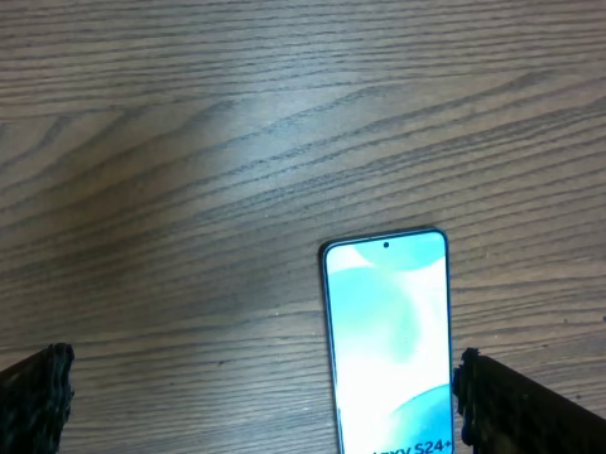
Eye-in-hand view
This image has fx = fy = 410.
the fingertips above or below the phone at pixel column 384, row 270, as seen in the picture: below
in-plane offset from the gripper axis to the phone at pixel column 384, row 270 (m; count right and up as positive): (0.07, -0.05)
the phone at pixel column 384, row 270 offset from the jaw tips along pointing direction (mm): 132
